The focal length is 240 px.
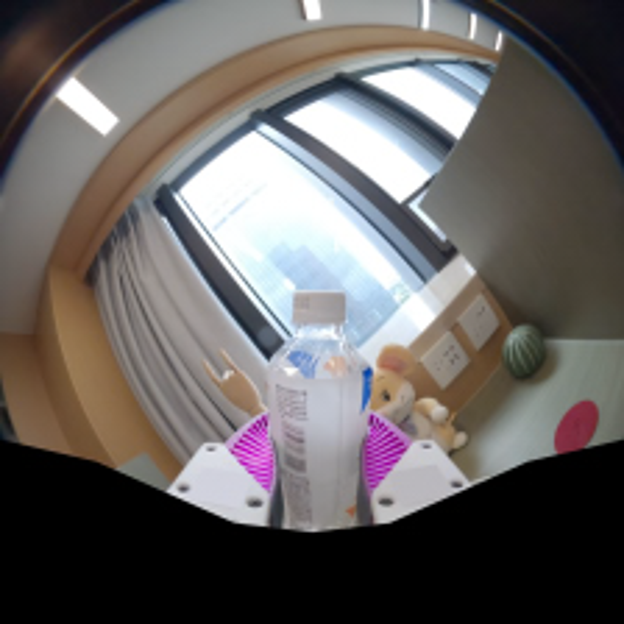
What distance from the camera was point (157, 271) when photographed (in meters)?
0.906

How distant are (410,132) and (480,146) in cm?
128.6

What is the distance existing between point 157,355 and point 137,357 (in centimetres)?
10.7

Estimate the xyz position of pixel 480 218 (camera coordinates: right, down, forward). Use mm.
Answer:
(287, -158, 320)

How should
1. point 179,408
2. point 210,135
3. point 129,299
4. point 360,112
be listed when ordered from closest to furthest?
point 179,408, point 129,299, point 210,135, point 360,112

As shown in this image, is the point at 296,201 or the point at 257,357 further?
the point at 296,201

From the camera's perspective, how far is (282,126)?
3.543ft

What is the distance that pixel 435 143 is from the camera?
102.1 cm

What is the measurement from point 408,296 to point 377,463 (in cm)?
112.3

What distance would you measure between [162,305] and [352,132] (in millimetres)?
1371

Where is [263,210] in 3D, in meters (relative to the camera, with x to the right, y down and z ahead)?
(-0.262, -0.533, 1.197)

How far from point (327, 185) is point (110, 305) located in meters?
1.296

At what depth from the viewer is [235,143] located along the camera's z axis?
1.203m

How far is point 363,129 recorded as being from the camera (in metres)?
1.147

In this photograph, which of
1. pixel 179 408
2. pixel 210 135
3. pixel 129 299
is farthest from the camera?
pixel 210 135

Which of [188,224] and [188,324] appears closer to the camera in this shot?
[188,324]

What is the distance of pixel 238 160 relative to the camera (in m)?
1.236

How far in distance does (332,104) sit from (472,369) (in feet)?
5.608

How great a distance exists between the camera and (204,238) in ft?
3.512

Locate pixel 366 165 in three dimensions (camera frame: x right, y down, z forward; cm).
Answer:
(28.5, -77.3, 110.9)

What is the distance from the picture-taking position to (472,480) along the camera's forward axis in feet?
0.764

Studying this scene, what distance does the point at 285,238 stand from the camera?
46.26 inches

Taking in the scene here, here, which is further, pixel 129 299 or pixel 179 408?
pixel 129 299
